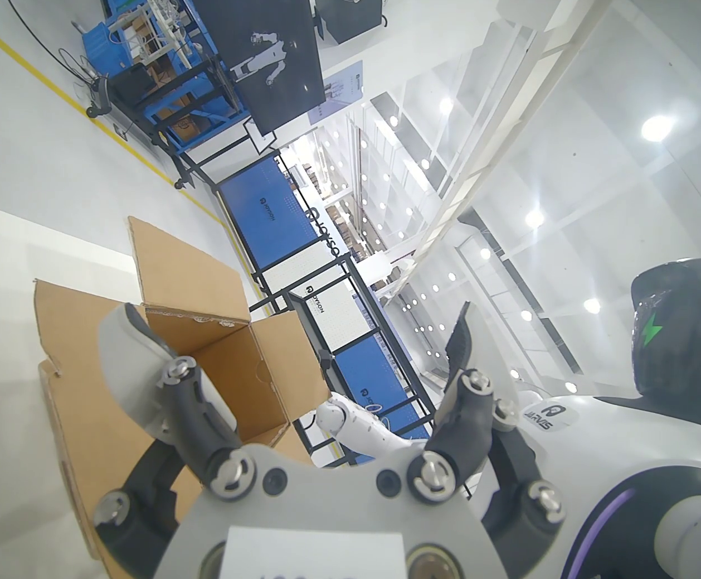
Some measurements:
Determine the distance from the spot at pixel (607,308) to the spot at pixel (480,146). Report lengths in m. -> 3.128 m
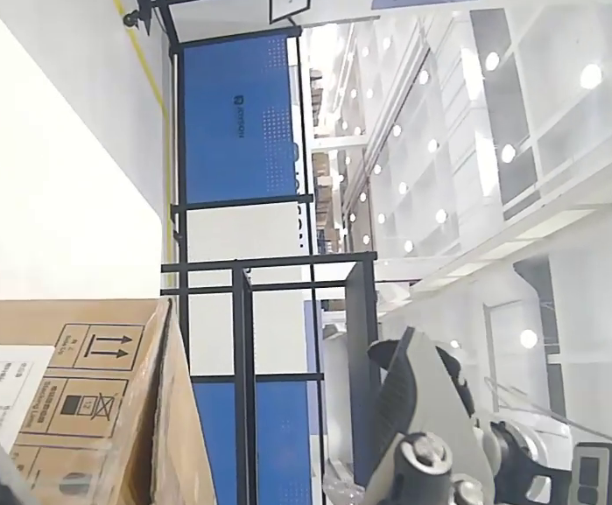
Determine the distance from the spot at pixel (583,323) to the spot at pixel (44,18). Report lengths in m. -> 5.262 m
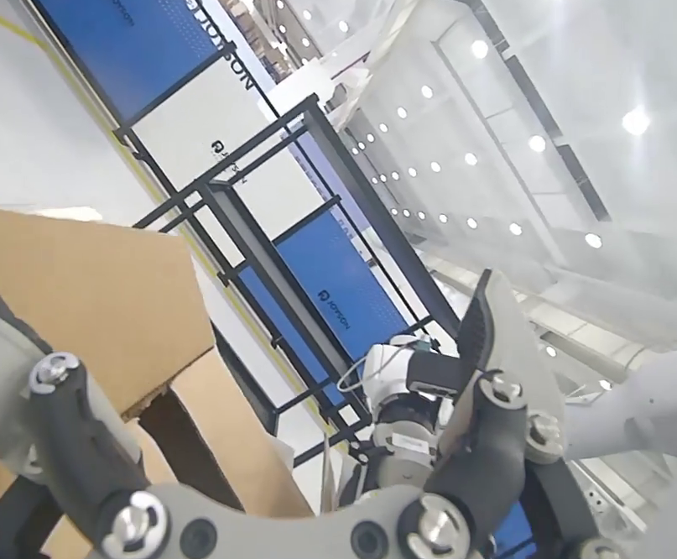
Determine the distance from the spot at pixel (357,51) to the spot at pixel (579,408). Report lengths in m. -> 5.456 m
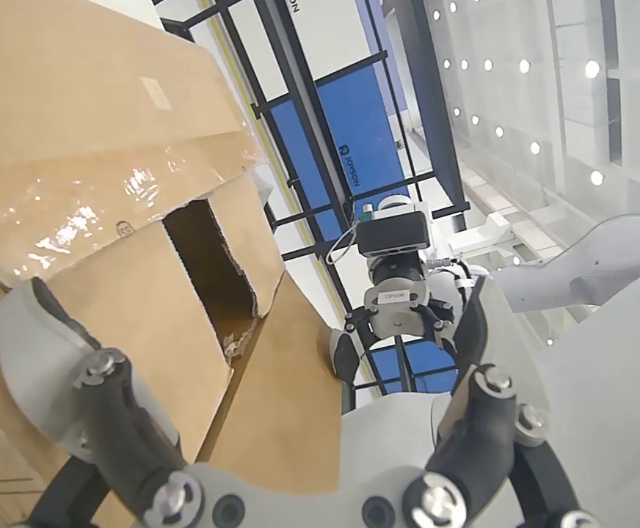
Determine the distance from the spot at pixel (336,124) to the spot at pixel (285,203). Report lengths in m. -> 0.820 m
